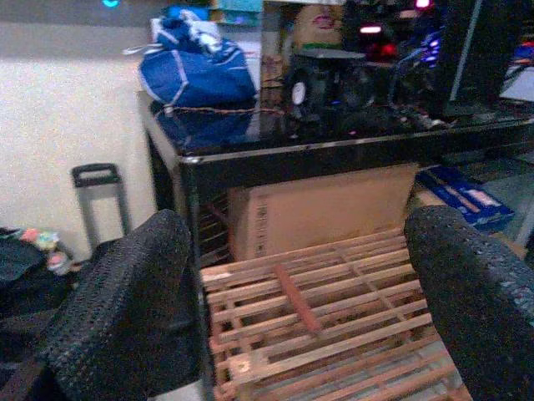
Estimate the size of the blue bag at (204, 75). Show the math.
True size ≈ 30.2 cm
Endpoints: (150, 50), (251, 98)
Size in the image = √((251 - 150)² + (98 - 50)²) = 112 px
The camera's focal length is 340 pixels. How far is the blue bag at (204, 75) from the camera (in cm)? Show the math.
Distance from the camera = focal length × true size / size in the image = 340 × 30.2 / 112 = 91.7 cm
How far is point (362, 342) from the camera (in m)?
0.524
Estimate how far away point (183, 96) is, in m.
0.870
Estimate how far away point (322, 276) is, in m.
0.681
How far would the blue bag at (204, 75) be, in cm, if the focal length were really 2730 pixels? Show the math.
Distance from the camera = focal length × true size / size in the image = 2730 × 30.2 / 112 = 736.1 cm
